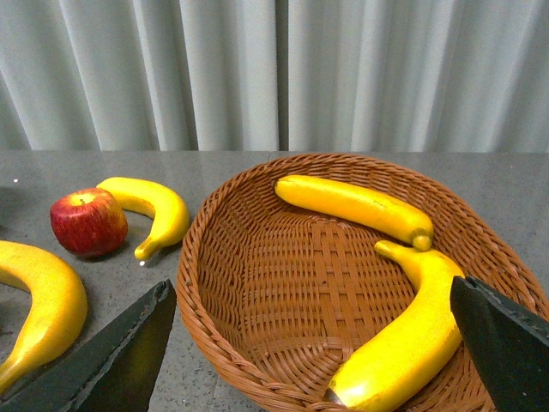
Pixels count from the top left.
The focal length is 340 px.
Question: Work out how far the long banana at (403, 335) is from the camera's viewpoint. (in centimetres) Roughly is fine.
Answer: About 22cm.

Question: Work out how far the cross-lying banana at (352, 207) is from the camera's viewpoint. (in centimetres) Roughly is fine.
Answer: About 38cm.

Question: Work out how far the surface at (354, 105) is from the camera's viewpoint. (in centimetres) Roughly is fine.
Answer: About 64cm.

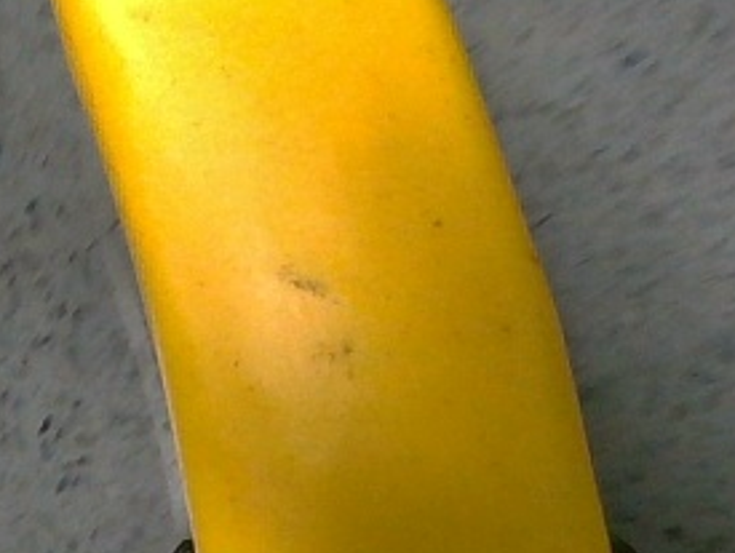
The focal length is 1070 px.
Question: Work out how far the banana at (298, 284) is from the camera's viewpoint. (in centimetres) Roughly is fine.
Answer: About 8cm.

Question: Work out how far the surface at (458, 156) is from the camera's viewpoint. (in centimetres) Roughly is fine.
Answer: About 8cm.

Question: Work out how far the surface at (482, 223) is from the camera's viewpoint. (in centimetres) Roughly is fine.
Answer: About 8cm.

